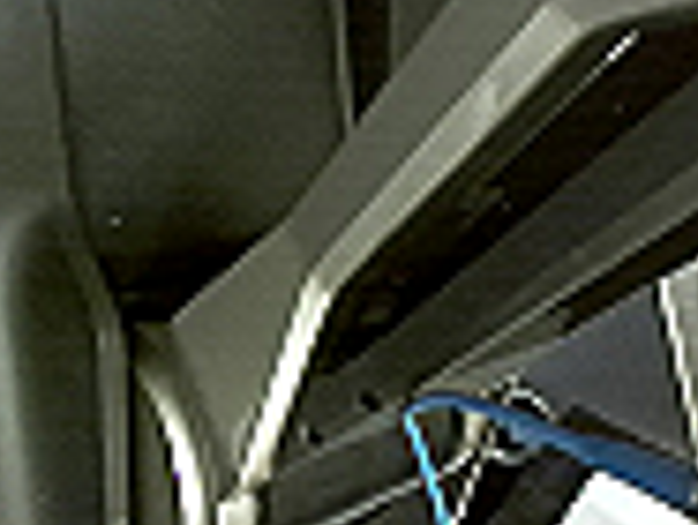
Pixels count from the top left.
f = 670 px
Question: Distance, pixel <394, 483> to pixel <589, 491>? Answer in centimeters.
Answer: 73.5 centimeters

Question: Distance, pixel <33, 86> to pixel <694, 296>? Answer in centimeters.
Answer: 146.2 centimeters

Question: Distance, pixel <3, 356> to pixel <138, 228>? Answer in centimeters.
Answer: 9.2 centimeters

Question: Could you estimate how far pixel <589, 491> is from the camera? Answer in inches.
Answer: 37.9 inches

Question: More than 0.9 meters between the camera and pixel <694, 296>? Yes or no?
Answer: Yes

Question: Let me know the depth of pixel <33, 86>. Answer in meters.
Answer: 0.285 meters

